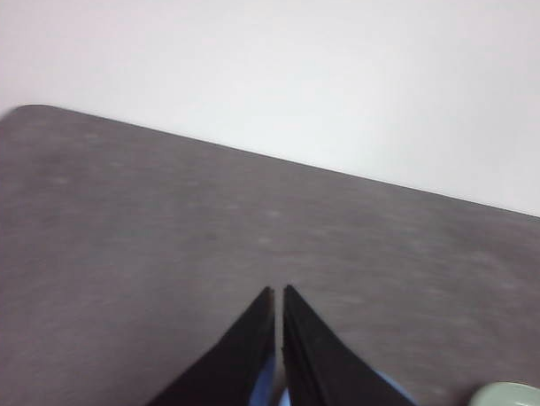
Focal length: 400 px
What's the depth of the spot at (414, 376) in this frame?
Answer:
17.7in
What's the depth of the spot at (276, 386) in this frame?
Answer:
15.4in
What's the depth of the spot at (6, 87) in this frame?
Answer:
26.7in
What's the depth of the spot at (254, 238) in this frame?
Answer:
22.4in
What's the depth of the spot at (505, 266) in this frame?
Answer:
28.0in
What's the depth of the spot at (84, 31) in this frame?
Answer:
25.2in
